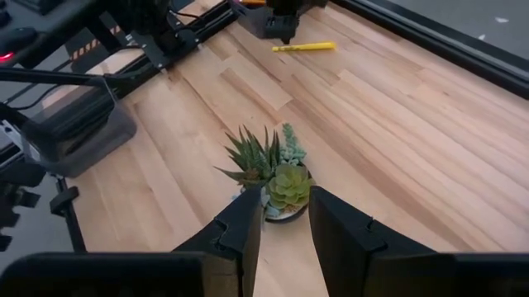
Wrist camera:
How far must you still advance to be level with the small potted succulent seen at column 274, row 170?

approximately 24.3 centimeters

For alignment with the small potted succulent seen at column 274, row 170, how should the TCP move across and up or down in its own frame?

right: 0.6 centimeters, then down: 10.1 centimeters

